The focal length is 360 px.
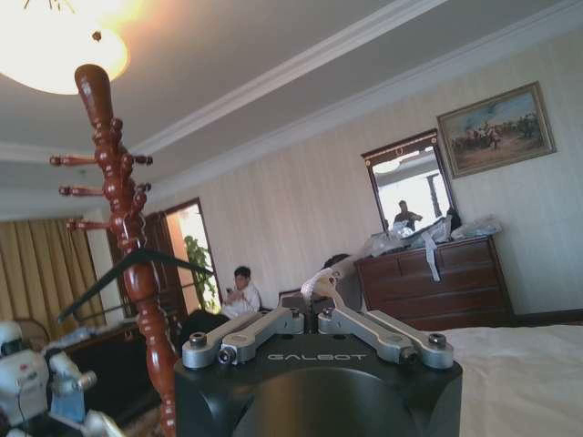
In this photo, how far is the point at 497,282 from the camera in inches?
108.91

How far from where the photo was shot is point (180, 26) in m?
2.177

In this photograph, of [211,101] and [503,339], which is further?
[211,101]

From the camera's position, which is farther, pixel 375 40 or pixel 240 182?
pixel 240 182

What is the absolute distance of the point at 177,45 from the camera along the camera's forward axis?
2354 mm

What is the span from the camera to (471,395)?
1.050 metres

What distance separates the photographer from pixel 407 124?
3.489 meters

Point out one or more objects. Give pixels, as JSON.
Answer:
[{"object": "slim black triangular hanger", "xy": [138, 256]}]

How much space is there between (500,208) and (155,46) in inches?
120.16

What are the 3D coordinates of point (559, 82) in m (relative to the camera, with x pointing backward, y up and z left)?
(-2.871, 1.132, -2.216)

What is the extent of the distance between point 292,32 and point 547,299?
3003 mm

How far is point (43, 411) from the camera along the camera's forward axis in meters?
2.236

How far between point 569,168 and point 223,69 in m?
2.907

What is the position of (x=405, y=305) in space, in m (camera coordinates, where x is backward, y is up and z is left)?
(-3.135, -0.741, -1.046)

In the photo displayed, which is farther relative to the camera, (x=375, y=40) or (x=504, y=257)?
(x=504, y=257)

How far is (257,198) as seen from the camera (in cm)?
444.9

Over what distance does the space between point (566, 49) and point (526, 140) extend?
2.434 feet

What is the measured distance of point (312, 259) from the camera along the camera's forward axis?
13.496 feet
